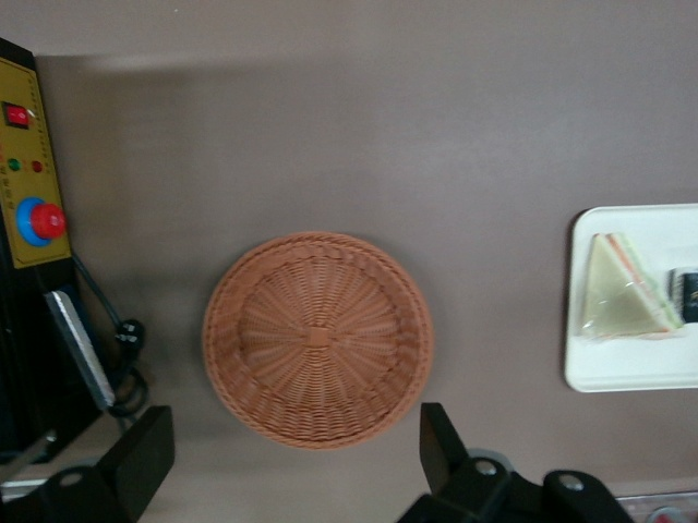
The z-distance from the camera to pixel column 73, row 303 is 549 mm.
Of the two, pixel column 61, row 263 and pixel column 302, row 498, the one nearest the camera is pixel column 61, row 263.
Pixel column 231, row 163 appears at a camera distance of 553 mm.
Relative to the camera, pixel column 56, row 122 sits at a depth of 542 mm.
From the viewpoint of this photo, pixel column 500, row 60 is 536 mm away.
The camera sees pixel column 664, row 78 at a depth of 542 mm.
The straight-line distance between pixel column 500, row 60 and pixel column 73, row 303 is 634 mm.
